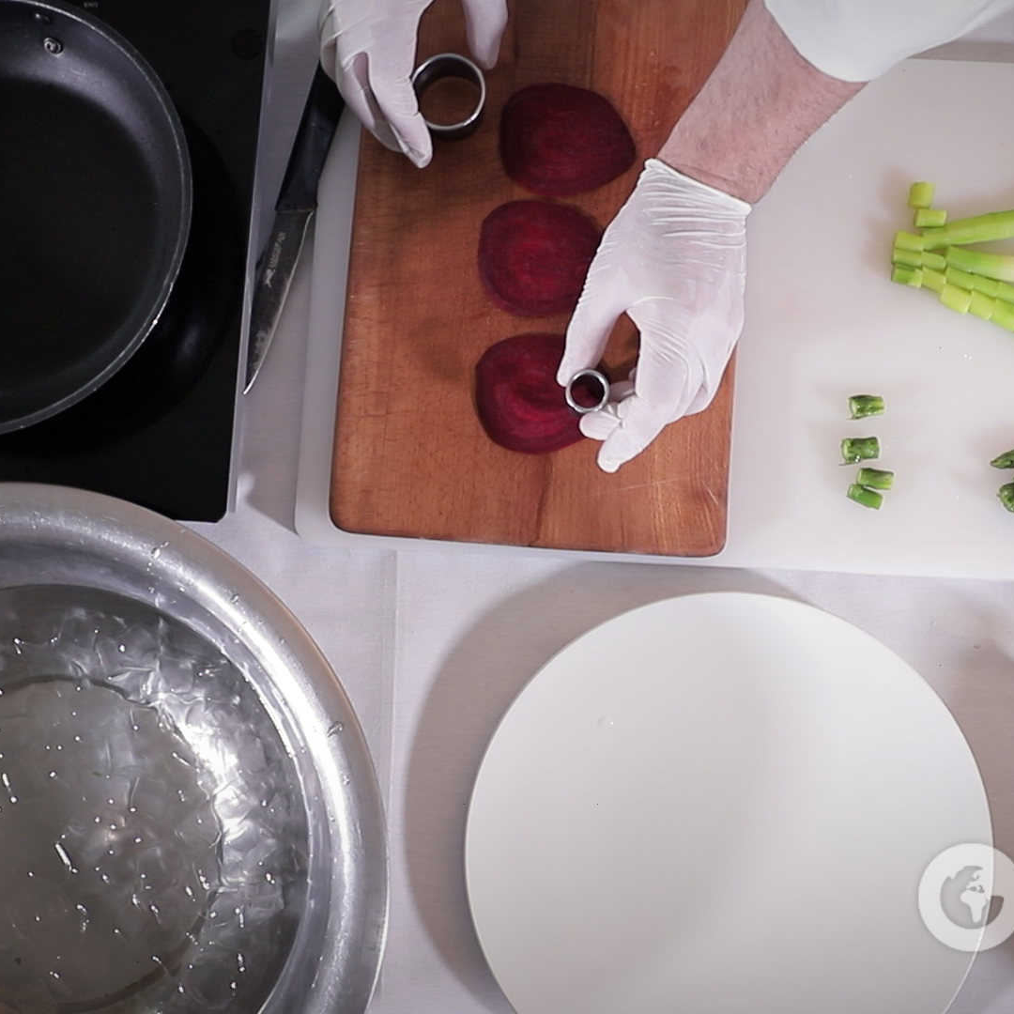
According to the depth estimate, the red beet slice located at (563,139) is 76.1 cm from the camera.
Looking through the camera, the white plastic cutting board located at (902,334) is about 78.2 cm away.
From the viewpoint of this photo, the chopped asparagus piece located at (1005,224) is 77.5 cm away.
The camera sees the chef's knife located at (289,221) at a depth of 77.3 cm.
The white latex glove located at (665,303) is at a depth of 72.0 cm.
